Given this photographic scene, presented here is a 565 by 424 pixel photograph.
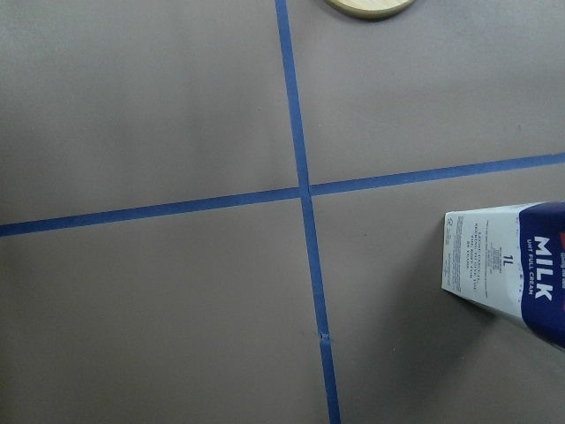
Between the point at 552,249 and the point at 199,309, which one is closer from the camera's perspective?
the point at 552,249

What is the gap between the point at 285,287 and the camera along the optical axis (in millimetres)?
369

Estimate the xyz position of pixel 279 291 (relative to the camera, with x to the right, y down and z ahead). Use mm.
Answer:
(-3, 69, 369)

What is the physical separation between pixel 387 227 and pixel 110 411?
296 millimetres

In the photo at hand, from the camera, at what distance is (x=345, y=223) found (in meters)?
0.371

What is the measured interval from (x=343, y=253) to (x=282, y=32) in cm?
20.5

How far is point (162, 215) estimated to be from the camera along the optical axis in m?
0.365

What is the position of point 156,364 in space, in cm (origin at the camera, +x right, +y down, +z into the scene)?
(-11.2, 13.3, 36.5)

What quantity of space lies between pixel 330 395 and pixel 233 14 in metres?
0.352

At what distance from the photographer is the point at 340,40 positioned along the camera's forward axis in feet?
1.213

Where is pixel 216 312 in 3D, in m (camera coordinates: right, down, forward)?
(-0.059, 0.087, 0.367)

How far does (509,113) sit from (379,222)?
0.514 feet

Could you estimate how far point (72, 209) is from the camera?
1.186 ft

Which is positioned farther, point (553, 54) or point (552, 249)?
point (553, 54)

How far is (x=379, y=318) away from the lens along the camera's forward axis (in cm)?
37.2

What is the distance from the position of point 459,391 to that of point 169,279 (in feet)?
0.925

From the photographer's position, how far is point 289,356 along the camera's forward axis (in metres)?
0.369

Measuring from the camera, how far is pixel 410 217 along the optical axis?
373 mm

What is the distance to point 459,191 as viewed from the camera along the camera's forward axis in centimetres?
37.5

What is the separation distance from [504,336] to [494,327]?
0.042ft
